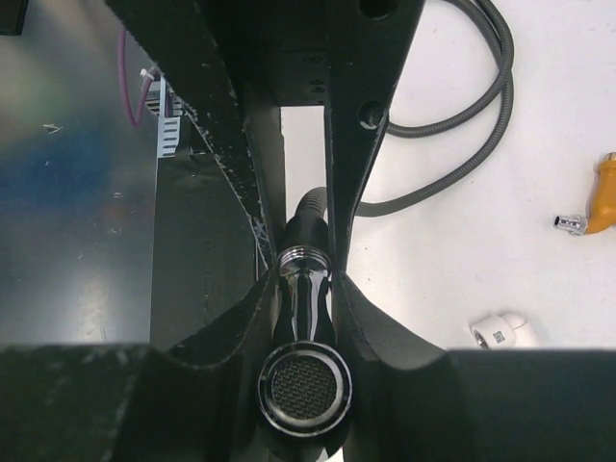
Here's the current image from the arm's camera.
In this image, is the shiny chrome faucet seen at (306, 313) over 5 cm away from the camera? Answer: yes
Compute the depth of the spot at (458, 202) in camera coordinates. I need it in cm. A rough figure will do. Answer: 46
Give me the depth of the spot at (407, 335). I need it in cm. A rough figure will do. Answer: 9
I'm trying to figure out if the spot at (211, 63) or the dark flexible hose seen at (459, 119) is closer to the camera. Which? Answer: spot at (211, 63)
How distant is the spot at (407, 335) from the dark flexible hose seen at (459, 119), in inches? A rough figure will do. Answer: 18
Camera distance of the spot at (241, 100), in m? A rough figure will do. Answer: 0.11
